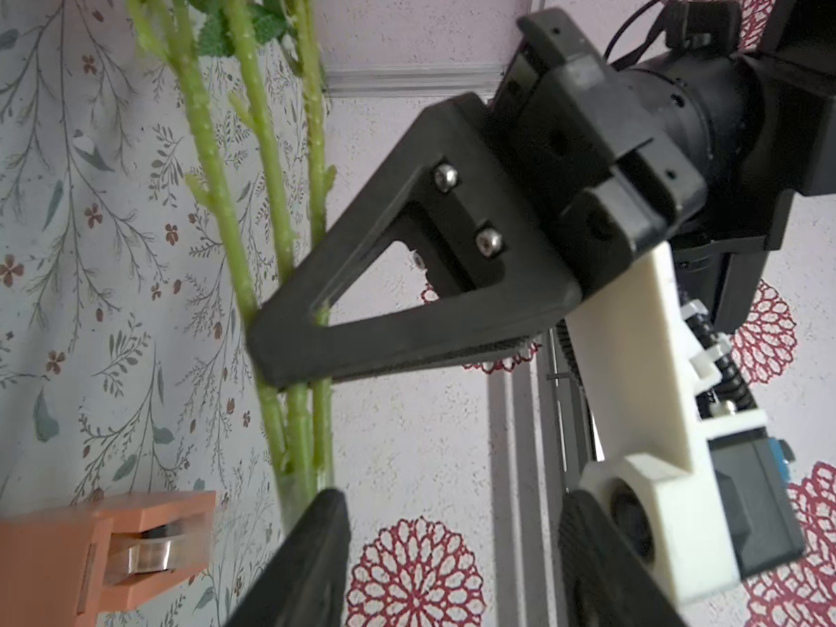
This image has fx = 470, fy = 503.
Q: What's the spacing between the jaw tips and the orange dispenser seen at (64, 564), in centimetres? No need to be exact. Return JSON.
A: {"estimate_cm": 23}
